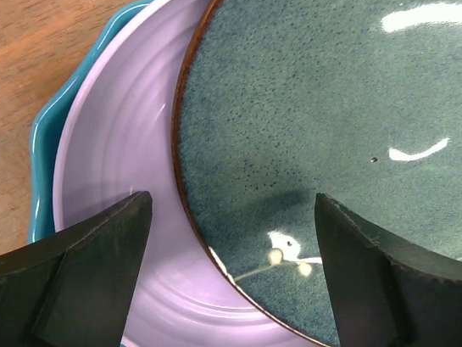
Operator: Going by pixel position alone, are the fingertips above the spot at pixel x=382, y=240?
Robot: yes
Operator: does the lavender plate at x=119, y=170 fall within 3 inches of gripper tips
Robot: yes
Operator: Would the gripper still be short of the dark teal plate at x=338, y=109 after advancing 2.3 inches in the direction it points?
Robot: no
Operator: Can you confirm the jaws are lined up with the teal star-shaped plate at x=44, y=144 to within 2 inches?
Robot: no
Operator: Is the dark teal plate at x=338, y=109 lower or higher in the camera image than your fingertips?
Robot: higher
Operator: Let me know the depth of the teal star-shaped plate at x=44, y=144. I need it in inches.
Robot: ~4.7 inches
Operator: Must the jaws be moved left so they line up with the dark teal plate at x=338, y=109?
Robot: no
